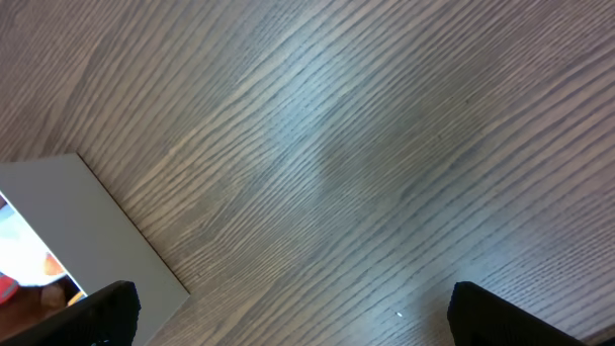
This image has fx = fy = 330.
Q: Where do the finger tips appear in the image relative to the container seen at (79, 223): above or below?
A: below
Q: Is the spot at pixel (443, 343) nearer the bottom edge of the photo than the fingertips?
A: yes
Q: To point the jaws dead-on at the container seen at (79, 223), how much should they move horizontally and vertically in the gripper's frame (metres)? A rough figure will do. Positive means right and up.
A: -0.19, -0.08
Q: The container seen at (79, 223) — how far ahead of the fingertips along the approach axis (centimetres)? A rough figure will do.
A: 17
